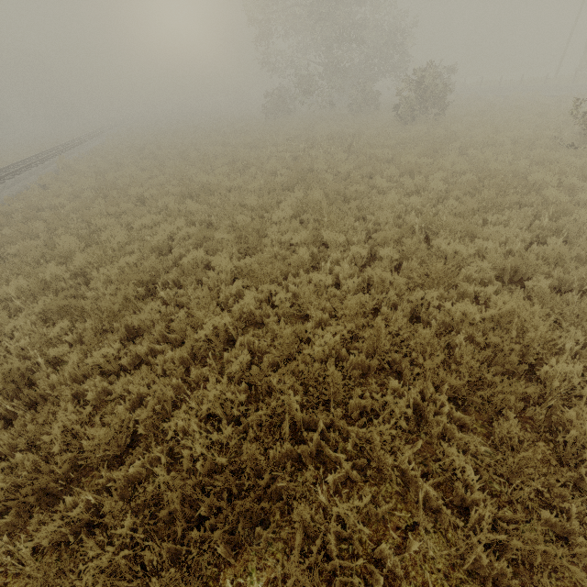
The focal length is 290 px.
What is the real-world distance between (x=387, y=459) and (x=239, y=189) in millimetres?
10246

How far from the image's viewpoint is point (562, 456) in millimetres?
3129

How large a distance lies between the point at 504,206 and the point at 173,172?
14.4 metres

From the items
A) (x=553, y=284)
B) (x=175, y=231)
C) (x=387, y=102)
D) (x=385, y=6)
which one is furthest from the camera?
(x=387, y=102)

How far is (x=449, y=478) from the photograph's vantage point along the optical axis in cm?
308

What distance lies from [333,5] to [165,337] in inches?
1170

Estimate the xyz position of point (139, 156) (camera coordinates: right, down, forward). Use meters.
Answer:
(-9.77, -8.72, 18.67)

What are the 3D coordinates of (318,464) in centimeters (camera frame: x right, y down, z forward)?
(29, 194, 332)

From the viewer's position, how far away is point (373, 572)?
251 cm

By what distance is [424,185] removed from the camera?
913 cm

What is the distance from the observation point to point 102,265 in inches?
277

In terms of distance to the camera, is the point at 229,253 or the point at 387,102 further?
the point at 387,102

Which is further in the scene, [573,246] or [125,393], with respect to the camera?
[573,246]

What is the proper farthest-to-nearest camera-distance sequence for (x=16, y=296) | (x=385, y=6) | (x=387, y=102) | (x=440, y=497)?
(x=387, y=102) > (x=385, y=6) > (x=16, y=296) > (x=440, y=497)

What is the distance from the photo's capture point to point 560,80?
30.3 metres

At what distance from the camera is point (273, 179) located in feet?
40.1

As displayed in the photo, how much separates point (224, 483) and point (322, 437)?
3.96ft

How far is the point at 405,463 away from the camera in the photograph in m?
2.98

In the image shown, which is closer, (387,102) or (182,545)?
(182,545)

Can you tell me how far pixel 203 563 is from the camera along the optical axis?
2.73m
